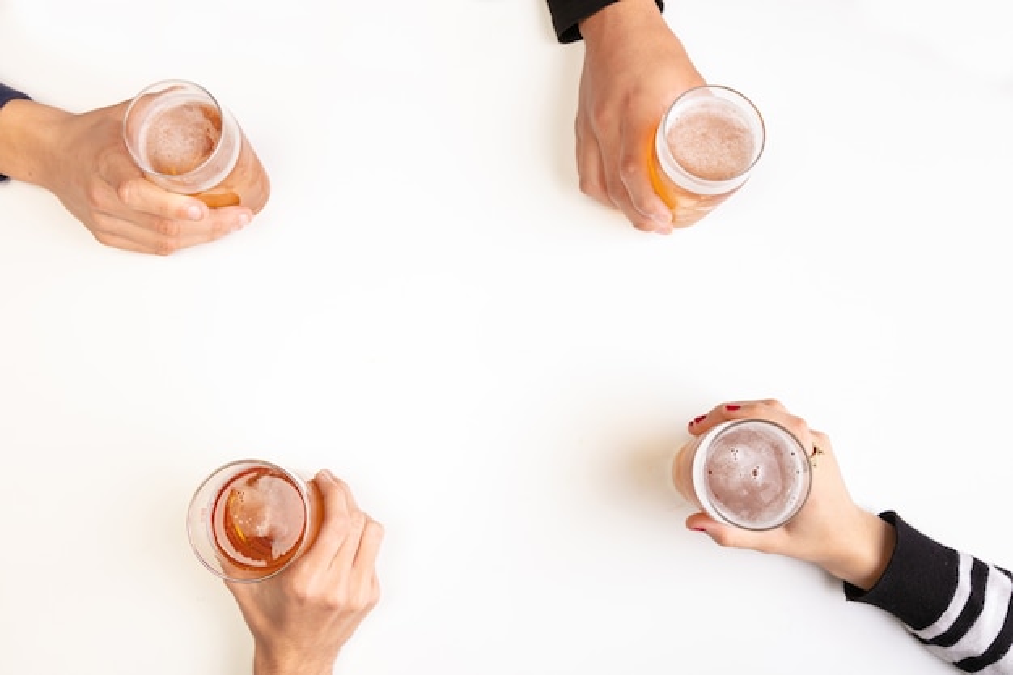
more remote of the glass rim at [204, 523] and the spot at pixel [261, 133]:
The spot at pixel [261, 133].
the spot at pixel [1002, 21] depth estimate:
811 millimetres.
camera-to-spot at pixel [327, 54] distance:
791 millimetres.
the spot at pixel [18, 104] observed depth:
764 millimetres.
true distance the spot at pixel [1002, 21] to the glass rim at [204, 523]:
685 millimetres.
